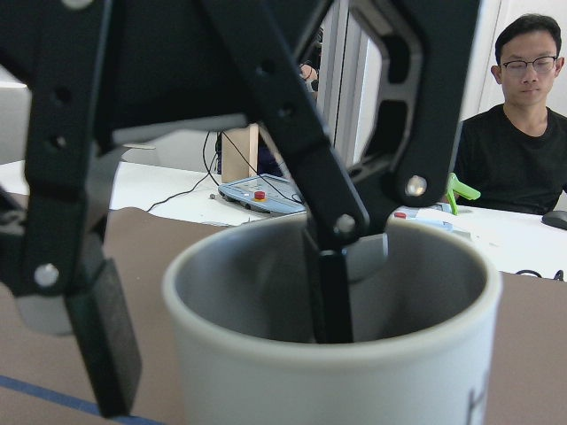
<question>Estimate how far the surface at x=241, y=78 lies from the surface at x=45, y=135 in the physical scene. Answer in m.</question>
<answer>~0.043 m</answer>
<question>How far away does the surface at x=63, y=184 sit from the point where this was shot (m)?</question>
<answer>~0.088 m</answer>
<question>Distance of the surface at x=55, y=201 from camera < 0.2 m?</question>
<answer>yep</answer>
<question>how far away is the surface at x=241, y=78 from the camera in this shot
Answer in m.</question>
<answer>~0.088 m</answer>
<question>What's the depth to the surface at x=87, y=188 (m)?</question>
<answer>~0.091 m</answer>
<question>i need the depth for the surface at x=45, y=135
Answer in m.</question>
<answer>~0.085 m</answer>
